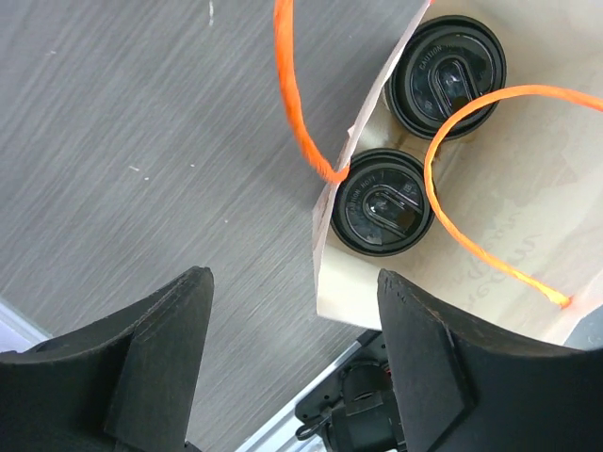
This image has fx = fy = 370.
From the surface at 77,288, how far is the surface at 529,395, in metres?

0.505 m

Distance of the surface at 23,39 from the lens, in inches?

15.3 in

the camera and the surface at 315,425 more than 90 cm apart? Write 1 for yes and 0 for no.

0

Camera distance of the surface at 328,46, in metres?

0.385 m

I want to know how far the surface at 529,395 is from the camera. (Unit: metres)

0.053 m

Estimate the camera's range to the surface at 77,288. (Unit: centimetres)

45.0 cm

